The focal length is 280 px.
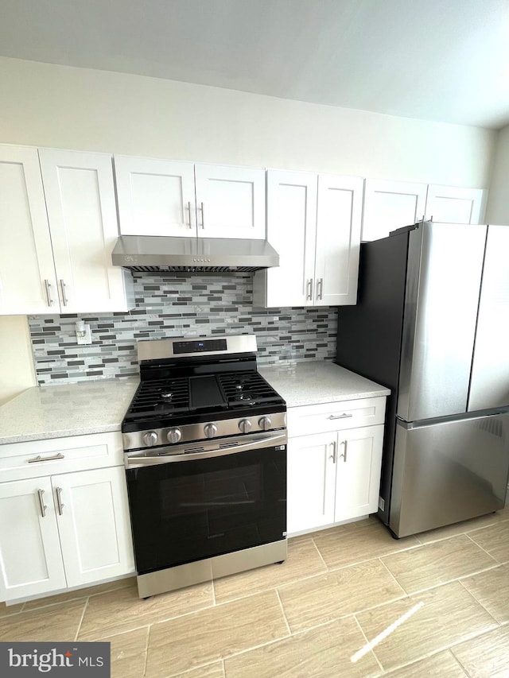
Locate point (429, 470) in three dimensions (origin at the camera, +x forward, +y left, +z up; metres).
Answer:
(1.73, -1.07, -0.81)

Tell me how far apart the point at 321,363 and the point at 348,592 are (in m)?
1.41

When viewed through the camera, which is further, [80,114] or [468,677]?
[80,114]

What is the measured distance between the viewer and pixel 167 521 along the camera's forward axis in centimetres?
142

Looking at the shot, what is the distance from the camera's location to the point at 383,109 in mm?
2023

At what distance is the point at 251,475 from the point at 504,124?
3204mm

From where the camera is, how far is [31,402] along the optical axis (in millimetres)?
1597

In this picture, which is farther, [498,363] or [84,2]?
[498,363]

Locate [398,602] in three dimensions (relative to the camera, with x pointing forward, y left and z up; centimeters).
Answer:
(145, -74, -134)

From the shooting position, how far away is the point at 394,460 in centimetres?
175

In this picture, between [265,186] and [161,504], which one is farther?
[265,186]

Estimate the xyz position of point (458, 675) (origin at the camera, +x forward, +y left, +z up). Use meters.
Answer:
(1.17, -0.84, -1.38)

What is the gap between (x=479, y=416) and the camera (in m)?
1.78

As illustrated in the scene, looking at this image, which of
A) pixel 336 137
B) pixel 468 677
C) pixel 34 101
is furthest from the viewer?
pixel 336 137

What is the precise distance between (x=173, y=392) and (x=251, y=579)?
113 cm

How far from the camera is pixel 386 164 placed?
2164 millimetres

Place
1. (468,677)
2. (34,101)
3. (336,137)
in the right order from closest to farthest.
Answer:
(468,677) < (34,101) < (336,137)

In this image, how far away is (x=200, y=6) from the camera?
1238 mm

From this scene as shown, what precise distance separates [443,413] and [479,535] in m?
0.93

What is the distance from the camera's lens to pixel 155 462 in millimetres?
1350

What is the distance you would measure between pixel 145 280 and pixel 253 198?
87cm

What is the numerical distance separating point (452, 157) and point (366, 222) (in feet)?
3.74

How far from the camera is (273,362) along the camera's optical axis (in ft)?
7.34
